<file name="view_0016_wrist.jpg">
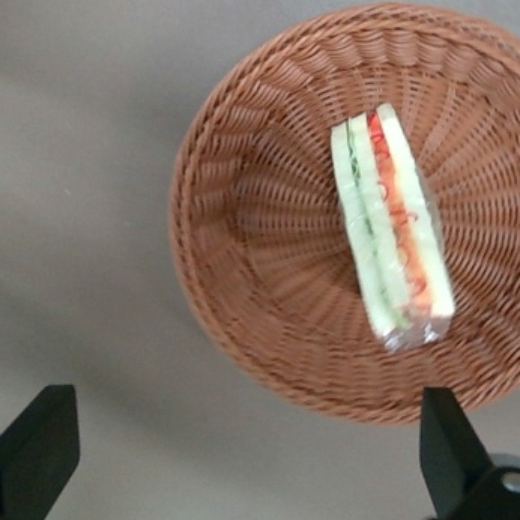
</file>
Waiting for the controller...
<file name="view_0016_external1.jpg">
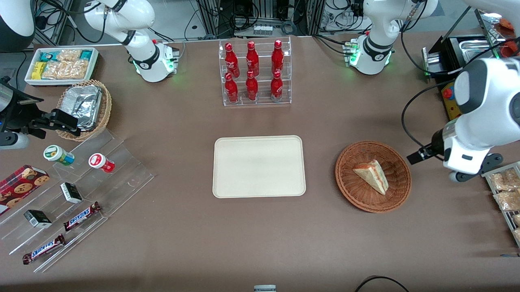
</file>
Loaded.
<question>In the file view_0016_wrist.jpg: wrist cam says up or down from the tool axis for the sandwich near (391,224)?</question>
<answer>The gripper should go up.</answer>
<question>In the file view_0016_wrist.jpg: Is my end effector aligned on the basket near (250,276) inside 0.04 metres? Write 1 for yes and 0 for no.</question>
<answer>0</answer>
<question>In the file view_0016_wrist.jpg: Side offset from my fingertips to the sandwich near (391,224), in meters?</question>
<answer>About 0.070 metres to the right.</answer>
